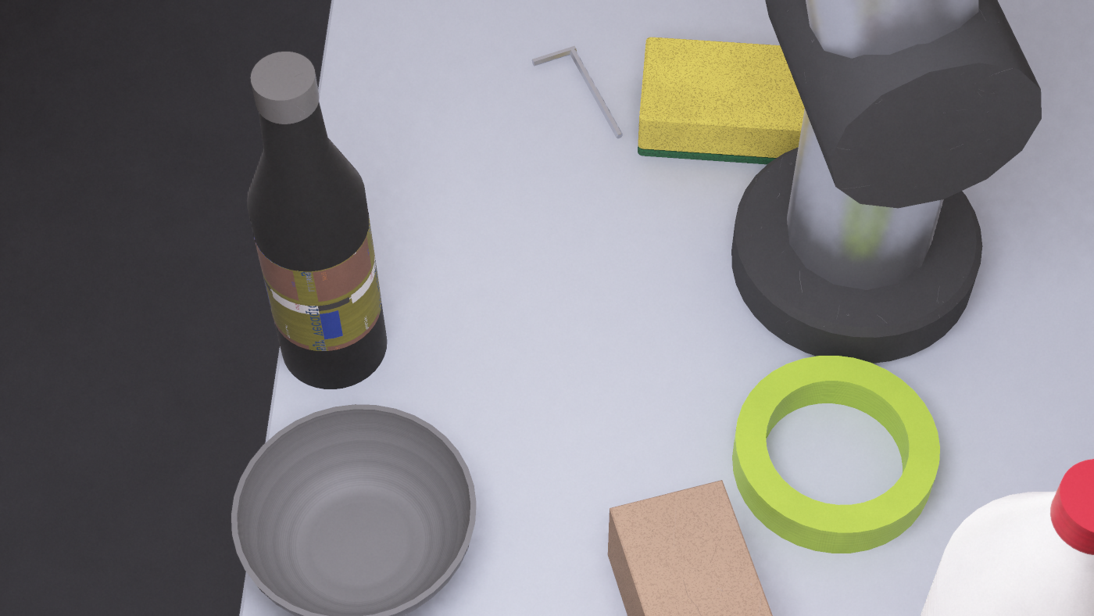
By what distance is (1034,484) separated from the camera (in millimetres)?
1008

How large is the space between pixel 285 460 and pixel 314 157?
179 millimetres

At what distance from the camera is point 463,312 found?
1.073 metres

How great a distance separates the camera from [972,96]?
0.881 meters

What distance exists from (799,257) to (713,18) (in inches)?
8.63

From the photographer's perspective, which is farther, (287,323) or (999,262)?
(999,262)

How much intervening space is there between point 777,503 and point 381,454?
0.696ft

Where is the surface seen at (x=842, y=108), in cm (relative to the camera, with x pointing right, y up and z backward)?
(14.0, 9.4, -88.2)

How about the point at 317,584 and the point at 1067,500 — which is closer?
the point at 1067,500

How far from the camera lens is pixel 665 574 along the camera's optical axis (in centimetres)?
92.0

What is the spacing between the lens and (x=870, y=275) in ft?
3.364

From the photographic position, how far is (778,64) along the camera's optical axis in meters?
1.127

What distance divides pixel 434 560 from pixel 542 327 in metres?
0.162

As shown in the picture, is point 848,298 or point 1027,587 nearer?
point 1027,587

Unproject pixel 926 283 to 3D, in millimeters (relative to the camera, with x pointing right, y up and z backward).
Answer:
(211, 14, -1039)

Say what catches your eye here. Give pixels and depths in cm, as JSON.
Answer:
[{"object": "hex key", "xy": [588, 81], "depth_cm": 116.3}, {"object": "bottle", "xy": [312, 234], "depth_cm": 92.7}]

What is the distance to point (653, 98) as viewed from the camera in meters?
1.113

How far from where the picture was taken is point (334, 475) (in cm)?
100.4
